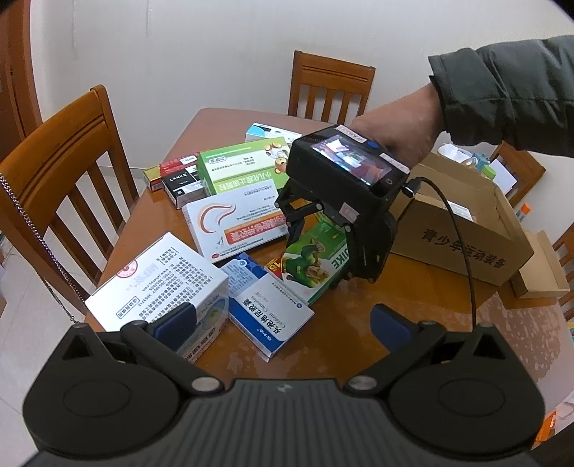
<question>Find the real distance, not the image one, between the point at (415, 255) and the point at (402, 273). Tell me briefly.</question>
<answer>Roughly 42 mm in a straight line.</answer>
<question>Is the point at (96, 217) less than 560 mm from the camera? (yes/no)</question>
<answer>No.</answer>
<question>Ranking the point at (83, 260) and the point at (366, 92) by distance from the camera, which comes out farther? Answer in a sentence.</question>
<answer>I'd go with the point at (366, 92).</answer>
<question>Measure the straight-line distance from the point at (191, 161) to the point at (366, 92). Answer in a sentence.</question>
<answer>They're about 984 mm apart.</answer>
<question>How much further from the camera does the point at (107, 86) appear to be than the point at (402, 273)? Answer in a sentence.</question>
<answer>That's about 645 mm.</answer>
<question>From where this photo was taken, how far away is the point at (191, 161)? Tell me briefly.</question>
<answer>421 mm, roughly.</answer>
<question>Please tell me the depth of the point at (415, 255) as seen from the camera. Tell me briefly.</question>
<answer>Around 386 mm.</answer>
